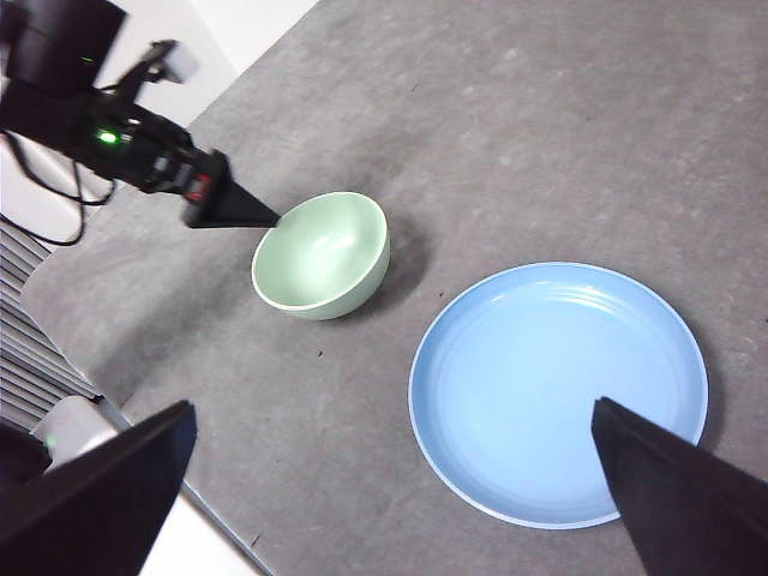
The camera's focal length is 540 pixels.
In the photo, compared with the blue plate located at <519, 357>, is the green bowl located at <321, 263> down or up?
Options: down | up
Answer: up
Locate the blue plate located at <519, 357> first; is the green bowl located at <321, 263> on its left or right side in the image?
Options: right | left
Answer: left
